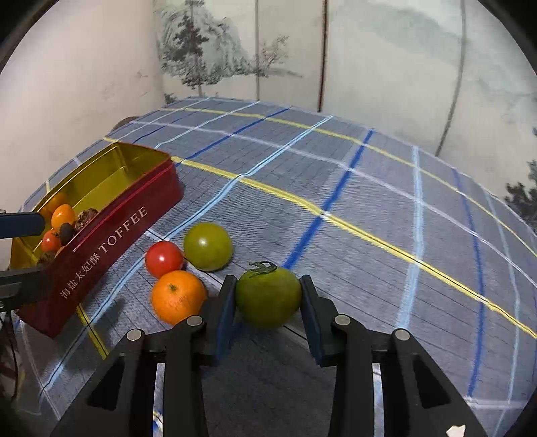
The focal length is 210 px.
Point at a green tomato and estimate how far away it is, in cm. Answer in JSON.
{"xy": [267, 293], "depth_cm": 9.5}
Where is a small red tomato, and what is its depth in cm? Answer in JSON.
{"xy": [164, 258], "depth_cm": 13.2}
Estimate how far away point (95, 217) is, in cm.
12.7
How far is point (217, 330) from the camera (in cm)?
7.2
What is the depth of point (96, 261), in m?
0.137
